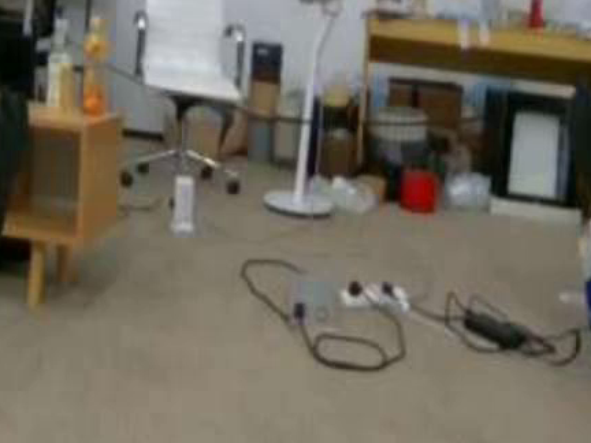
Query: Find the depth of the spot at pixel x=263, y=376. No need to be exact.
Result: 162 cm
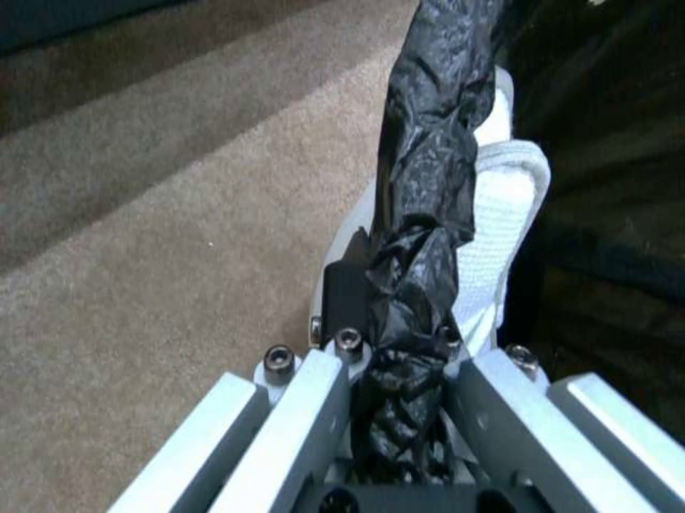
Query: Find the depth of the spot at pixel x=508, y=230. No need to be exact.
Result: 14 cm
